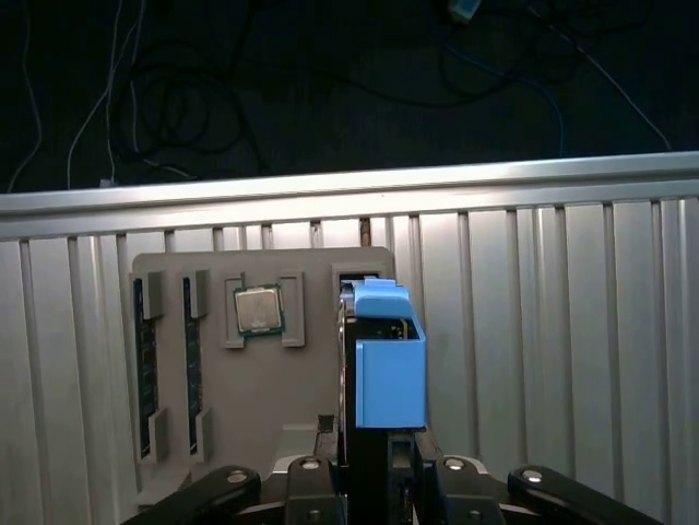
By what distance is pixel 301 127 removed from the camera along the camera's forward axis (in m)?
1.16

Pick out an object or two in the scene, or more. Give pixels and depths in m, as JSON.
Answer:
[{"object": "disk", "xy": [388, 377], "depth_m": 0.115}, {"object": "grey fixture", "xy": [263, 377], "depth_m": 0.346}]

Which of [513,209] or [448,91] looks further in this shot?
[448,91]

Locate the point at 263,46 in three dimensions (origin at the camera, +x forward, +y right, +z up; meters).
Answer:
(1.151, -0.230, 0.595)

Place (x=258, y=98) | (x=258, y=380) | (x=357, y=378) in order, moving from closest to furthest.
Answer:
(x=357, y=378) < (x=258, y=380) < (x=258, y=98)

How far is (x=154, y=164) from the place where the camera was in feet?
3.83

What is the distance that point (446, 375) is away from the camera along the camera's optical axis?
0.35 m

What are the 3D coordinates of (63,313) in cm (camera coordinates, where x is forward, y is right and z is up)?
(35.0, -23.3, -3.7)

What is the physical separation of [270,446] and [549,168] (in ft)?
1.05

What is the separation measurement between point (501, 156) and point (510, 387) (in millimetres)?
957

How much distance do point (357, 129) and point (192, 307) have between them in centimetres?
94.3

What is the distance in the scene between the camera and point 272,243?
351 millimetres

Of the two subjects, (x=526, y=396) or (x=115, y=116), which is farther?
(x=115, y=116)

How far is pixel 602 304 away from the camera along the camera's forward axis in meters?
0.35

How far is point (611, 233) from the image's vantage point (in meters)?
0.35

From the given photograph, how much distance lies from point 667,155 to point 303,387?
0.35 metres

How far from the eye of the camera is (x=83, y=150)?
1173 millimetres

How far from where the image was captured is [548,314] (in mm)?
353
